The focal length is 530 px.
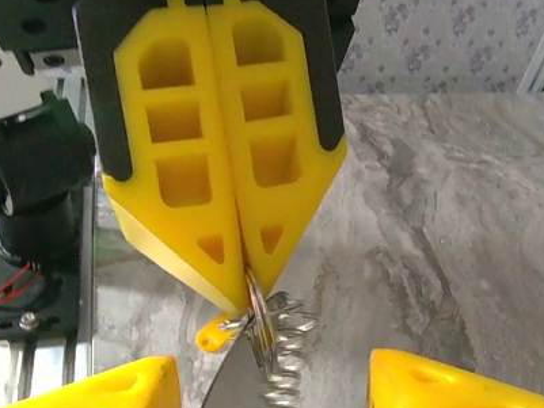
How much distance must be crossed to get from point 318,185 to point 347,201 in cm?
48.4

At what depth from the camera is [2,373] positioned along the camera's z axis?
1.289 feet

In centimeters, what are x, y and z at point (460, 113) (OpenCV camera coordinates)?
(27.6, -13.3, 77.0)

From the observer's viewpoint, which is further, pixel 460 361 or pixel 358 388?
pixel 460 361

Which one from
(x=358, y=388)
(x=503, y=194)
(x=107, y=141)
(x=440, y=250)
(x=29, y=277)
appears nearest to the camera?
(x=107, y=141)

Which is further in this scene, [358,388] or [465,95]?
[465,95]

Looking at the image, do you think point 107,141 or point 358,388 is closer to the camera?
point 107,141

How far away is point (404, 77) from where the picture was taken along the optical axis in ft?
2.780

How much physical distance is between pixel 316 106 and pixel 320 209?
46.5 centimetres

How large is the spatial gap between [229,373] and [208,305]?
6.6cm

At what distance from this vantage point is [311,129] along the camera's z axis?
0.363 feet

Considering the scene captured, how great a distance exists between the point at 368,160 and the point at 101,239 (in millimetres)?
329

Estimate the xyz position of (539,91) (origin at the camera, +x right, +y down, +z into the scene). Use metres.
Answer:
(0.463, -0.195, 0.907)

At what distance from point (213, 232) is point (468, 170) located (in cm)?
61.6

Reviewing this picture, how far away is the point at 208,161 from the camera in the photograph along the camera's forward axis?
0.106 m

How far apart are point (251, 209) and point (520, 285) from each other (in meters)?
0.492

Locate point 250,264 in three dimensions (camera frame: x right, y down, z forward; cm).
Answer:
(-0.4, 1.2, 10.9)

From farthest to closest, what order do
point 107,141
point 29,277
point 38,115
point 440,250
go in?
point 440,250, point 29,277, point 38,115, point 107,141

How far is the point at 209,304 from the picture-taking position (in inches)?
18.17

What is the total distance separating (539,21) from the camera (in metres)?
0.835

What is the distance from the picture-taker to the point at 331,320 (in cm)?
46.6

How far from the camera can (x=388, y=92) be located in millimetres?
860

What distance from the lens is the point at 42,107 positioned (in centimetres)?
39.4
